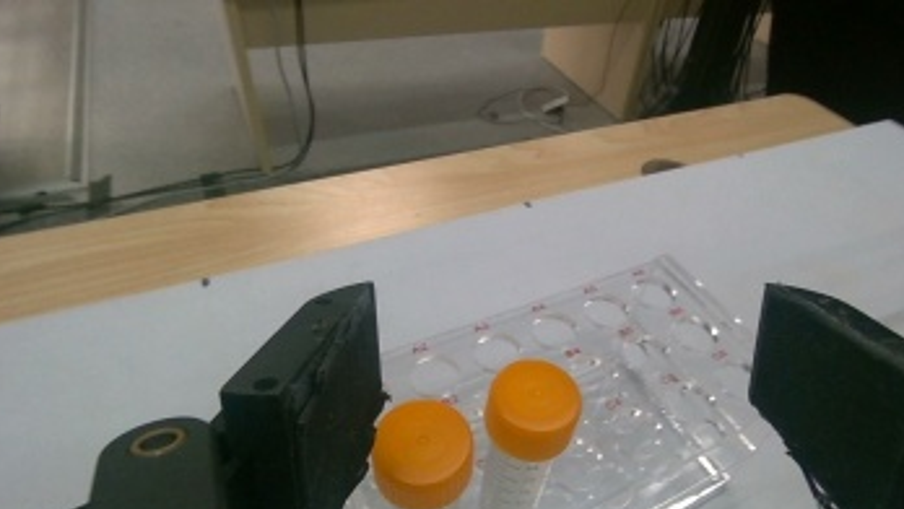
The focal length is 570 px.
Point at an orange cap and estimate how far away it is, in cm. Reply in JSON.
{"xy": [533, 403], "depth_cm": 12.2}
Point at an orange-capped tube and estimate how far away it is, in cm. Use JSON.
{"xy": [422, 450], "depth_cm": 11.2}
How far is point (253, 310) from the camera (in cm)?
29.2
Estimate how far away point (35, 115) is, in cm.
163.9
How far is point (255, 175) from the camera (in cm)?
154.1
